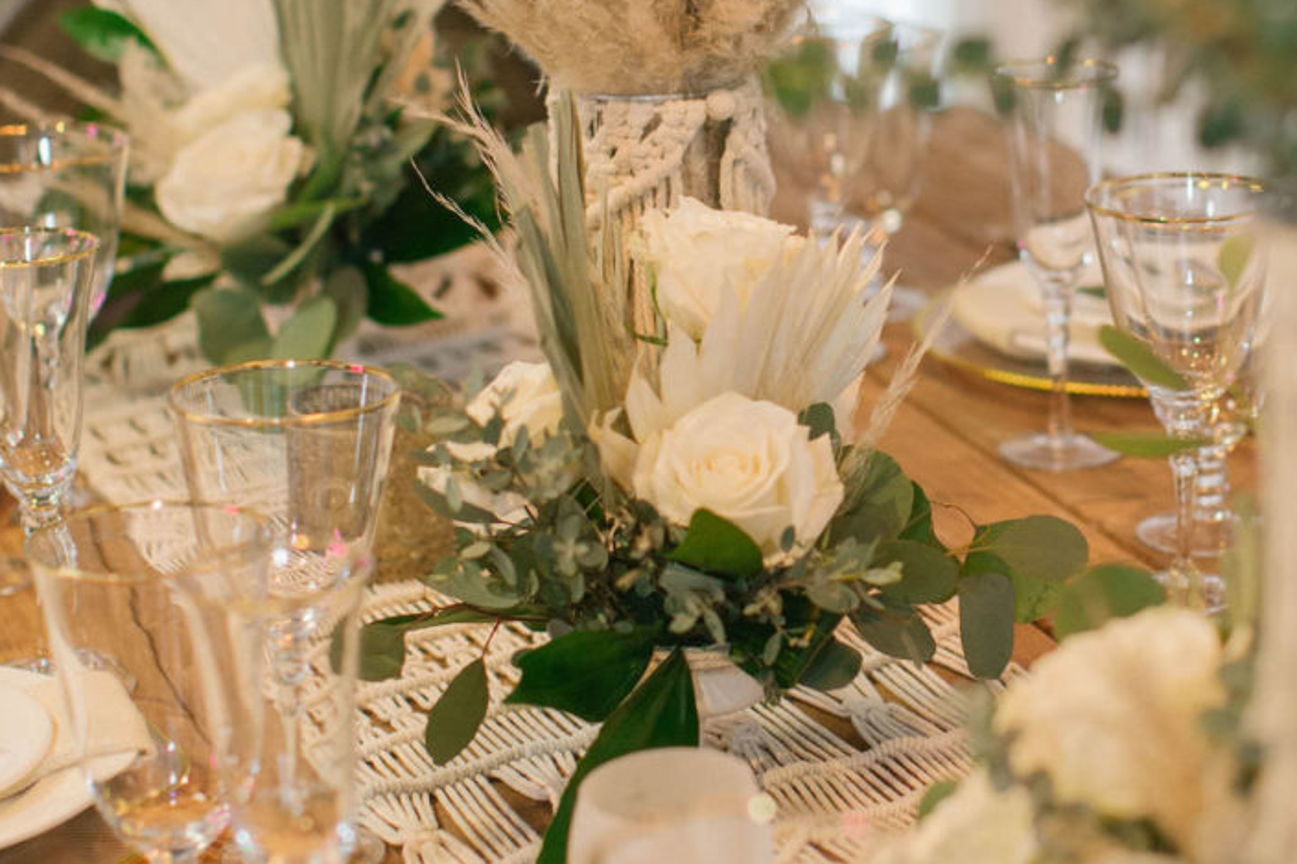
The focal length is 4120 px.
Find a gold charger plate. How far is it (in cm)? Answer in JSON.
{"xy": [999, 365], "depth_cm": 252.6}
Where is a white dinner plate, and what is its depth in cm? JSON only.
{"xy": [1021, 317], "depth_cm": 257.8}
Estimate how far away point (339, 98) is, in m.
2.486
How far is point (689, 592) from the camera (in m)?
1.815
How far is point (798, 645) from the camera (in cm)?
185.7
